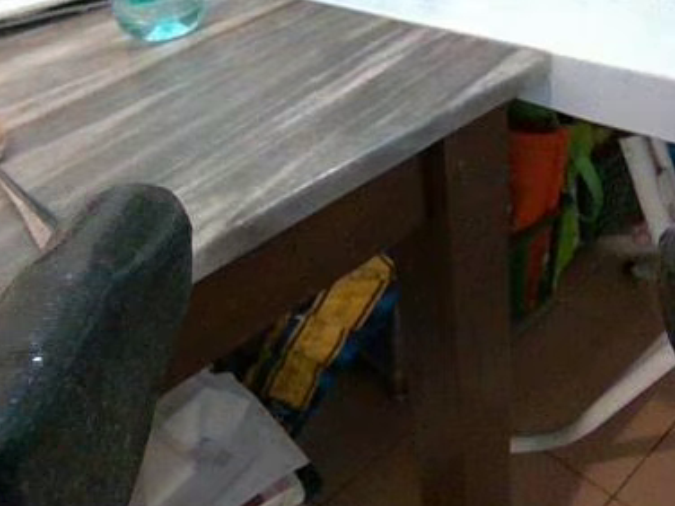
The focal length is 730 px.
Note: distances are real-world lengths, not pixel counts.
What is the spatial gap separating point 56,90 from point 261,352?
1.728 ft

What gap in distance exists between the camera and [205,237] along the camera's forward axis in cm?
31.8

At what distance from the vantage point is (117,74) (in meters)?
0.50

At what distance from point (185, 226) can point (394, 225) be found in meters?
0.35

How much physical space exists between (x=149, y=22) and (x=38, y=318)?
51.5 centimetres

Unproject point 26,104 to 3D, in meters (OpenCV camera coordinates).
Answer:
(-0.202, -0.097, 0.473)

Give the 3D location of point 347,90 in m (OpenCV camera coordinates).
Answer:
(0.005, -0.097, 0.422)

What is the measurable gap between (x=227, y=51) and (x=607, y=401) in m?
0.59

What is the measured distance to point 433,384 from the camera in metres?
0.60

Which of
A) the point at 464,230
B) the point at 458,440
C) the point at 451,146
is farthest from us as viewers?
the point at 458,440

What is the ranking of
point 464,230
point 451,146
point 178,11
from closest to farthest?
point 451,146
point 464,230
point 178,11

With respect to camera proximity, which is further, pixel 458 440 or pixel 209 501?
pixel 209 501

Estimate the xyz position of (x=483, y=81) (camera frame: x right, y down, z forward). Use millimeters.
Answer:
(84, -99, 407)

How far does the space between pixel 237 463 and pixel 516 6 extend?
0.54 meters

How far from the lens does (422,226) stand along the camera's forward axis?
0.49 meters

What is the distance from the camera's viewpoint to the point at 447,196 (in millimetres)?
457

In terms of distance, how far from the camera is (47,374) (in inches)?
2.55

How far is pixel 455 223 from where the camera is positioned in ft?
1.56

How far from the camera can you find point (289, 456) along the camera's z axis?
792mm

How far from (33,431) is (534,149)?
86.9cm

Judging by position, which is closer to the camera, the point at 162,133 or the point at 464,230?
the point at 162,133

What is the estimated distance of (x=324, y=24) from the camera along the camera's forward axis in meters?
0.53
